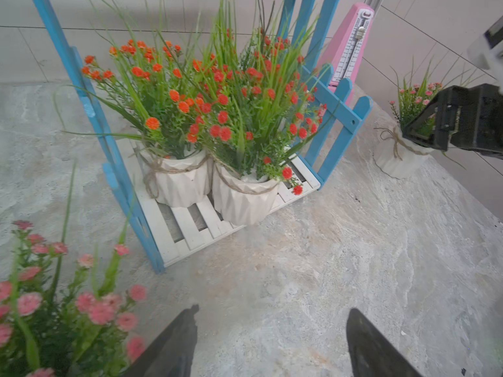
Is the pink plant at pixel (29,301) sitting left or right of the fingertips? left
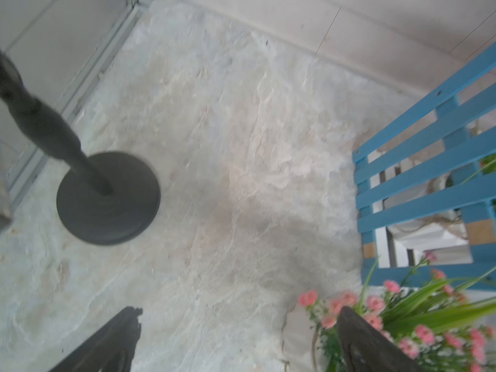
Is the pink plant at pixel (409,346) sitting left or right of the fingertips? right
